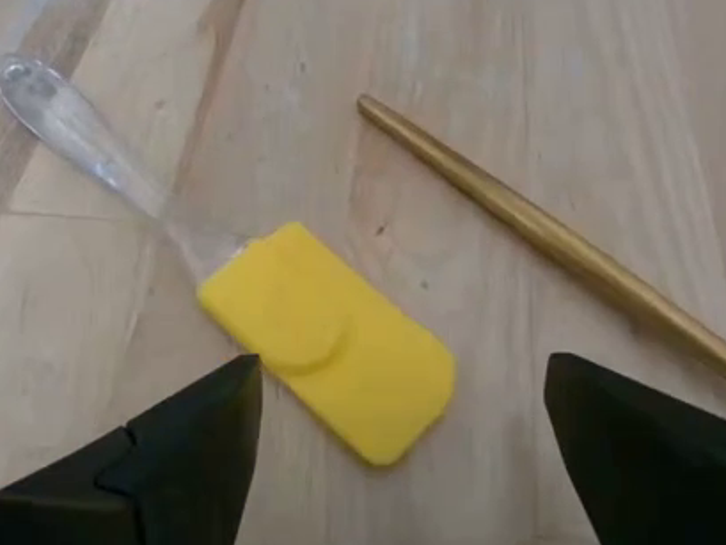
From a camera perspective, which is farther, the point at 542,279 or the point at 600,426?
the point at 542,279

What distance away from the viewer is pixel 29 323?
0.440 ft

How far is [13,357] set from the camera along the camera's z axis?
0.426ft

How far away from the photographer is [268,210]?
15.0 centimetres

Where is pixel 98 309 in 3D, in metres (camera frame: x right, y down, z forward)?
(-0.064, 0.009, 0.136)

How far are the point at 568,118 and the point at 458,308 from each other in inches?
2.76

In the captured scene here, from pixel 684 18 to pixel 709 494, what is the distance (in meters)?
0.173

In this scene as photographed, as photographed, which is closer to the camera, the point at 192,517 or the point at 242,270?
the point at 192,517

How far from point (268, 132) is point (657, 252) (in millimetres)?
107

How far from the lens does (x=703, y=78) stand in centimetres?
17.3

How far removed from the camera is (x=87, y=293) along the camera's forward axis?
0.454 feet

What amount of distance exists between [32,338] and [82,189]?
0.145 feet

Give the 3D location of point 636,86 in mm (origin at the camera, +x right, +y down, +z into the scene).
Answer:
(80, -55, 172)

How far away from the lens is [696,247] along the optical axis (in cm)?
14.3

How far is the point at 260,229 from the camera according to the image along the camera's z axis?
0.147 metres

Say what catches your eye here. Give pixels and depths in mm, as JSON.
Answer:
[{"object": "yellow spatula", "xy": [331, 364], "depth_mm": 124}]

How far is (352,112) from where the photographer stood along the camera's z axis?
16.8 centimetres

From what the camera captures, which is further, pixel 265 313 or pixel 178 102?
pixel 178 102
